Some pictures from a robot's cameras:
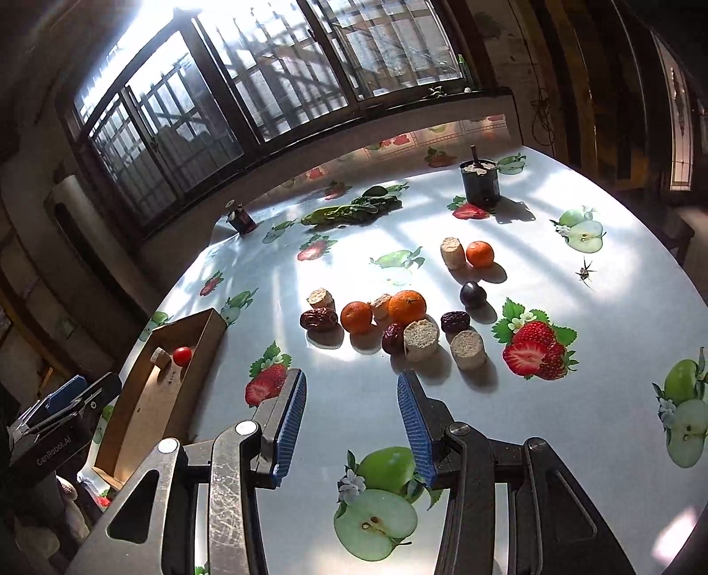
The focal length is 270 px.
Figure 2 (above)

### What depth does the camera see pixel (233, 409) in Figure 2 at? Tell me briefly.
Close to 26.9cm.

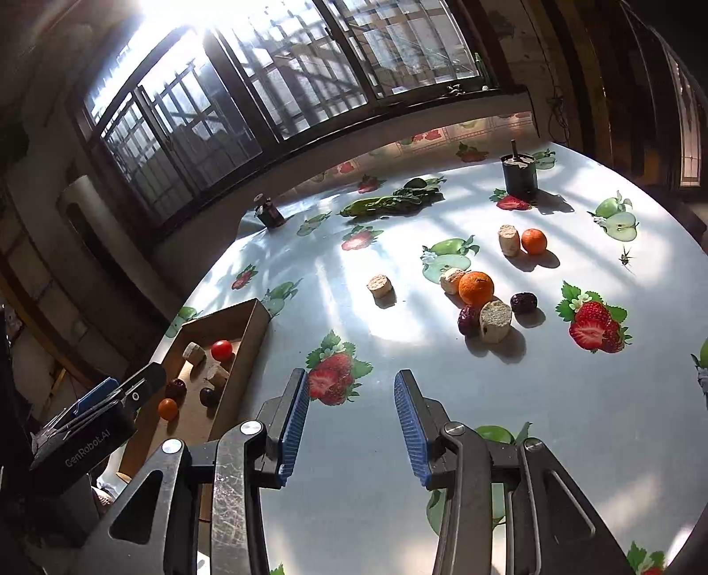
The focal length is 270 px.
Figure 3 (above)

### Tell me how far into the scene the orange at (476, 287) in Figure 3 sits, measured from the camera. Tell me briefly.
Roughly 23.4cm.

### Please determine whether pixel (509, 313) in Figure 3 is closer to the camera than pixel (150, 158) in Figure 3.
Yes.

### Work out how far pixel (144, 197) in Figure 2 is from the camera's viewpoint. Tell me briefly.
158.0cm from the camera.

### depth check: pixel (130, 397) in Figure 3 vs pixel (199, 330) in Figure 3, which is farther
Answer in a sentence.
Pixel (199, 330) in Figure 3 is deeper.

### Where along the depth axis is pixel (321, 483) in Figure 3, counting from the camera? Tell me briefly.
Estimated at 18.9cm.

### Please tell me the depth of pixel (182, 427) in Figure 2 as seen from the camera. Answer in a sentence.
It's 26.0cm away.

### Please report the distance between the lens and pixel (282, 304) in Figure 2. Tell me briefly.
37.3cm, roughly.

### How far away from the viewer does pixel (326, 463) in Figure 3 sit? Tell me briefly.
20.1cm, roughly.

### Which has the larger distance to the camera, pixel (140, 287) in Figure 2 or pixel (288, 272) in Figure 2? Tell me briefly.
Pixel (140, 287) in Figure 2, by depth.

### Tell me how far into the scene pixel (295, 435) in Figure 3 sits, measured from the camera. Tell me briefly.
About 8.6cm.

